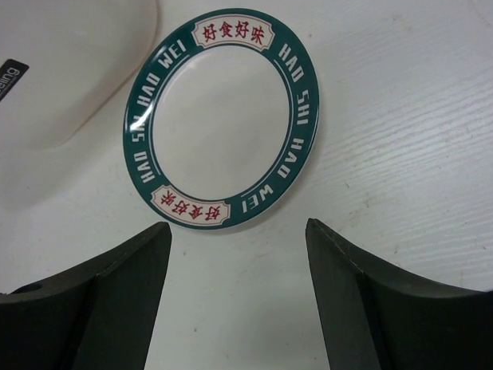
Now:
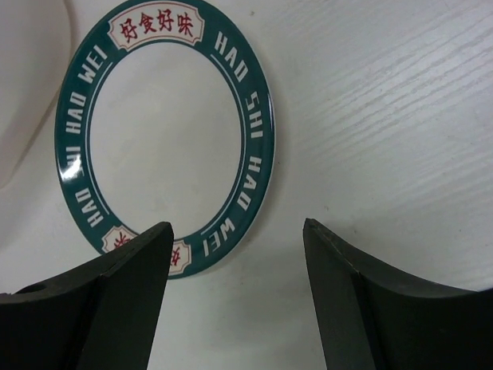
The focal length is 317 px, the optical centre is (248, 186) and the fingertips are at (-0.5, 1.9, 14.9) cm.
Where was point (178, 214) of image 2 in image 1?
[223, 179]
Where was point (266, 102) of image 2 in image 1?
[315, 98]
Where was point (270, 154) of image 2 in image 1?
[311, 137]
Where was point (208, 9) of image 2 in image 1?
[280, 26]
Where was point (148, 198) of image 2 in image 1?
[198, 164]
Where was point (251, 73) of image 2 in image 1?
[306, 76]
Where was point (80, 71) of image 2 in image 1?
[160, 57]
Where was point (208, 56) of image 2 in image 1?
[271, 60]
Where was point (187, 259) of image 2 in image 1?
[226, 215]
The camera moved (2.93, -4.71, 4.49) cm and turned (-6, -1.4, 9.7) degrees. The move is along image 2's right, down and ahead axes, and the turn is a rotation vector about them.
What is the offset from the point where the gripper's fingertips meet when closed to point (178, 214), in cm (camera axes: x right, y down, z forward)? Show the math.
Same point in image 1: (223, 179)
Lens distortion: small
With the camera's turn undone = (223, 179) rotated by (6, 1.4, -9.7) degrees = (227, 149)
Shift in y = 149 - 214 = -65 px
Pixels from centre = 149 - 186 = -37 px
Depth = (focal length * move down - pixels from centre * move ahead) / shift = (317 * (-4.71) - (-37) * 4.49) / (-65) = (-1493.07 - (-166.13)) / (-65) = -1326.94 / (-65) = 20.4 cm
Right of the camera = (x - centre x) * depth / focal length = (178 - 248) * 20.4 / 317 = -4.5 cm
Down from the camera = (y - centre y) * depth / focal length = (214 - 186) * 20.4 / 317 = 1.8 cm
From the fingertips = (right, down, depth) - fingertips = (-4.5, 1.8, 20.4) - (-0.5, 1.9, 14.9) = (-4.0, -0.1, 5.5) cm
Between the fingers? no
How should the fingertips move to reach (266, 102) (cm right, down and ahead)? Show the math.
Same point in image 1: (315, 98)
Lens distortion: small
With the camera's turn undone = (315, 98) rotated by (6, 1.4, -9.7) degrees = (306, 49)
Shift in y = 49 - 102 = -53 px
Pixels from centre = 49 - 186 = -137 px
Depth = (focal length * move down - pixels from centre * move ahead) / shift = (317 * (-4.71) - (-137) * 4.49) / (-53) = (-1493.07 - (-615.13)) / (-53) = -877.94 / (-53) = 16.6 cm
Right of the camera = (x - centre x) * depth / focal length = (266 - 248) * 16.6 / 317 = 0.9 cm
Down from the camera = (y - centre y) * depth / focal length = (102 - 186) * 16.6 / 317 = -4.4 cm
From the fingertips = (right, down, depth) - fingertips = (0.9, -4.4, 16.6) - (-0.5, 1.9, 14.9) = (1.4, -6.3, 1.7) cm
Between the fingers? no
